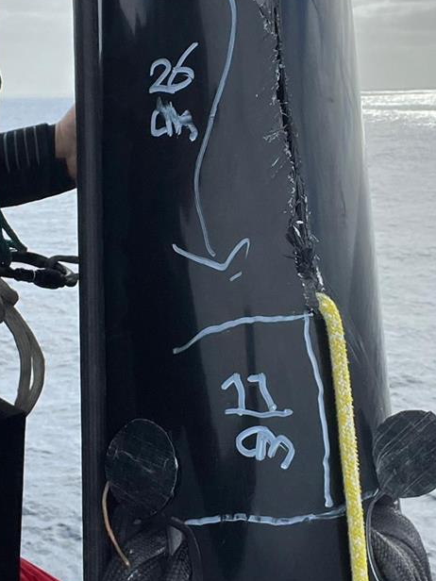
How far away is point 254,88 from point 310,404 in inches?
11.0

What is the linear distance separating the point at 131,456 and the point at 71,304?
3.41 m

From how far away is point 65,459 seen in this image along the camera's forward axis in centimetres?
241

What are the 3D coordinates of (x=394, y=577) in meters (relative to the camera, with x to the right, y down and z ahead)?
(0.16, 0.26, 0.80)

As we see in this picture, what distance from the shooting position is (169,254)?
780 millimetres

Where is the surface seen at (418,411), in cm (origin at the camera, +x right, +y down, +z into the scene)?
(18, 11, 78)

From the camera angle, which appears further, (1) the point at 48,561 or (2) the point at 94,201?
(1) the point at 48,561

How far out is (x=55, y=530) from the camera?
2.06 meters

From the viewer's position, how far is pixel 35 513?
2.13 metres

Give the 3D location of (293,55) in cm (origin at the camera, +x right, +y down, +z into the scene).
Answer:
(7, -21, 76)

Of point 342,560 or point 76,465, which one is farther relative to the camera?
point 76,465

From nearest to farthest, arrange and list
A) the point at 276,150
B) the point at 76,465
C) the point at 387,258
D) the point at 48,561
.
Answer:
the point at 276,150
the point at 48,561
the point at 76,465
the point at 387,258

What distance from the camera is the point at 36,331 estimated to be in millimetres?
3651

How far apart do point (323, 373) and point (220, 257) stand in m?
0.14

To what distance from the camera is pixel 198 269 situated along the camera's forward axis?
77cm

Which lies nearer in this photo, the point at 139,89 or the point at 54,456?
the point at 139,89

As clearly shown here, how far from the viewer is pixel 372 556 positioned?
792 millimetres

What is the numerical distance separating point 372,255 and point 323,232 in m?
0.12

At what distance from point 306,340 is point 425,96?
178 ft

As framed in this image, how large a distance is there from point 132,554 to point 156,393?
14cm

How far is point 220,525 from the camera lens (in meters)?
0.77

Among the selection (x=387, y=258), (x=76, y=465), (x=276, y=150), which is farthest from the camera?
(x=387, y=258)

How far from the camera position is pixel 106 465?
0.78 metres
